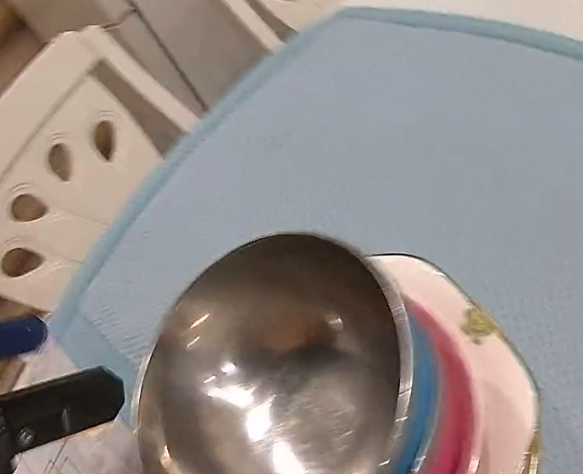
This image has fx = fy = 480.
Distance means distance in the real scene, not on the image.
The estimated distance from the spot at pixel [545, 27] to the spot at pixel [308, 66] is 23.4 cm.
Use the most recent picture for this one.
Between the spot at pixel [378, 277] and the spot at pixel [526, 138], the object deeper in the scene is the spot at pixel [526, 138].
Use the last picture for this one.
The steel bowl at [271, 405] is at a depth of 15.8 cm.
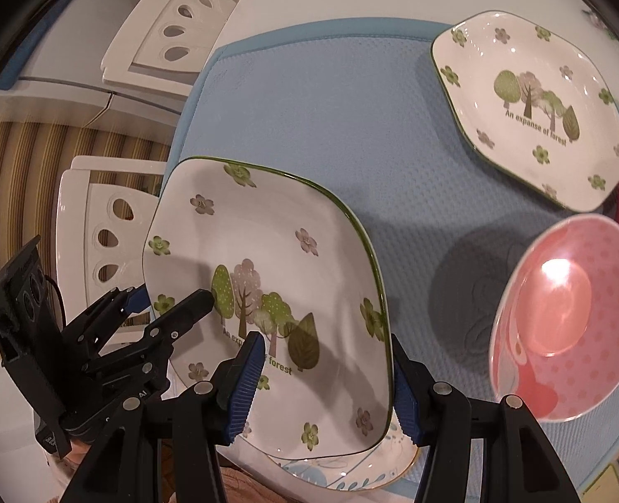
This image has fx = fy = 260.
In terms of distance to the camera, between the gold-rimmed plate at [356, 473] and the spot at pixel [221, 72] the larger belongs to the spot at pixel [221, 72].
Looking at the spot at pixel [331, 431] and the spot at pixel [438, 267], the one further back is the spot at pixel [438, 267].
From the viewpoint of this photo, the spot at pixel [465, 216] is 14.9 cm away.
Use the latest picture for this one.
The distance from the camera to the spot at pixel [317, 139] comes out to 19.7 cm.
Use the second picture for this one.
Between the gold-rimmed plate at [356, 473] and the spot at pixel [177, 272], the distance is 25.7 cm.
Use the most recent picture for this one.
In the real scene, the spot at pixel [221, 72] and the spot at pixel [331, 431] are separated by 38.2 cm, point to point.
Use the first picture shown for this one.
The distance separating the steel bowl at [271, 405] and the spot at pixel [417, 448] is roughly 5.6 cm.
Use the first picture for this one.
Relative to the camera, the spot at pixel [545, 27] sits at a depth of 38.6 cm.
